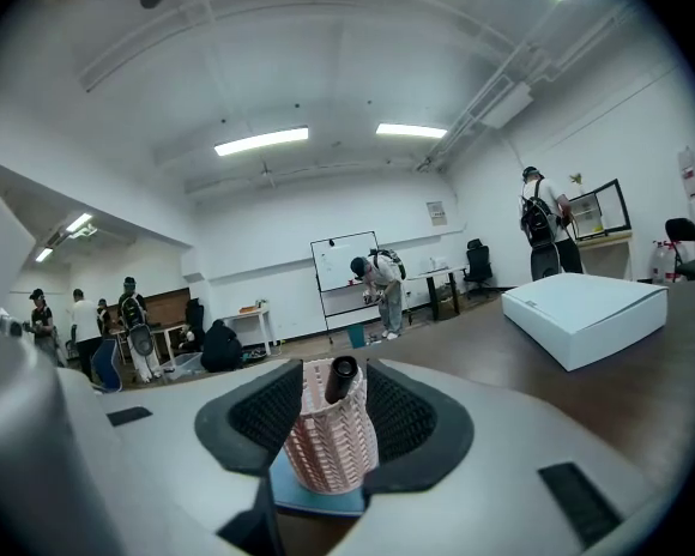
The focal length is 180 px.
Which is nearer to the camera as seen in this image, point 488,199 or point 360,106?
point 360,106

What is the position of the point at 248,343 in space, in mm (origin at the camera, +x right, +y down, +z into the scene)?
(-1837, 1251, 3030)

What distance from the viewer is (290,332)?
3.244 m

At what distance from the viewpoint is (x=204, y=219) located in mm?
2929

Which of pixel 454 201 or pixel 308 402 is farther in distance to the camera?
pixel 454 201

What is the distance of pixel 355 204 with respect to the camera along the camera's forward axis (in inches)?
136.66

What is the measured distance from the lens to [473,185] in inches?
127.78

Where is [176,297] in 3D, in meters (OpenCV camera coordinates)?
(-3.474, 0.447, 2.808)

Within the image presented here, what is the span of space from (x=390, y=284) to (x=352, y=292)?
3.821 ft

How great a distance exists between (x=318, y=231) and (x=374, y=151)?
2008 millimetres

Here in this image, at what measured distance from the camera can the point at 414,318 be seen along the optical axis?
10.450 ft

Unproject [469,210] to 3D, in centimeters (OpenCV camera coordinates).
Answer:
(278.4, -150.0, 358.6)

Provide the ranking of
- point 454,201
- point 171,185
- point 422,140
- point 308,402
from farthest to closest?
point 454,201 > point 422,140 > point 171,185 > point 308,402

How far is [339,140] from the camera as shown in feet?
8.957

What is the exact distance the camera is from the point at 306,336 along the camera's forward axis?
327.9 centimetres

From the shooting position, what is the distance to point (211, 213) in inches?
116.54

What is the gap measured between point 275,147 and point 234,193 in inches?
51.98

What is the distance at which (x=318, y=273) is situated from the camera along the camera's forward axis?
3147 millimetres

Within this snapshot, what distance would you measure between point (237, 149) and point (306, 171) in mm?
1550

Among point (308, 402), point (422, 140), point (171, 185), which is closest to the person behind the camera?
point (308, 402)

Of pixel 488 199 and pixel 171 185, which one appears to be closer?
pixel 171 185

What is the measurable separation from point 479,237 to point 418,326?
2.562 meters

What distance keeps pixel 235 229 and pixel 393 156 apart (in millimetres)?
3530
